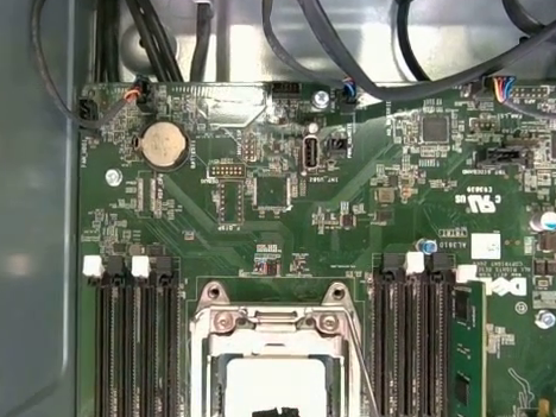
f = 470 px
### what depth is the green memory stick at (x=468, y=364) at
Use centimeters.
Its depth is about 18.9 centimeters.

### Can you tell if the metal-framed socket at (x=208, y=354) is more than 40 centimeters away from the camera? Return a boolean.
False

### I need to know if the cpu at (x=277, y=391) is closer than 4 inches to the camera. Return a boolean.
False

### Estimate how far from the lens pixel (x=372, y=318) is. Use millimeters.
About 209 millimeters.

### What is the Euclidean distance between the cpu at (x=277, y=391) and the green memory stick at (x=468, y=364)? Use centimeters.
About 7.9 centimeters apart.

